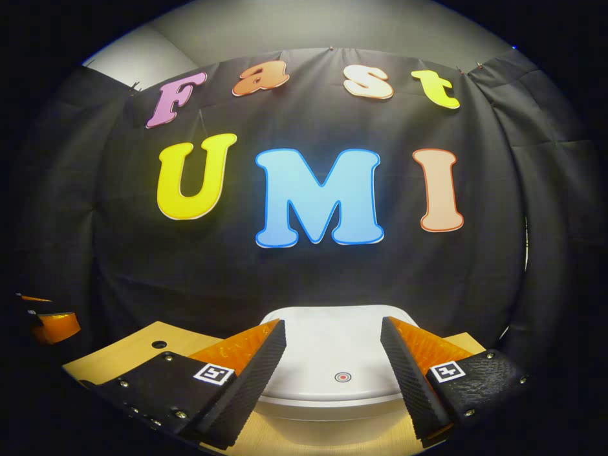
the point at x=510, y=191 depth value: 464 millimeters
the point at x=225, y=283 depth (from camera): 547 millimeters
the point at x=349, y=163 distance from lens: 531 millimeters
the point at x=314, y=257 depth (from camera): 533 millimeters
depth reading for the point at x=341, y=249: 530 millimeters
the point at x=486, y=214 camera depth: 492 millimeters
the point at x=400, y=202 depth value: 526 millimeters
Distance (the point at x=510, y=191, the point at x=486, y=214): 185 millimeters
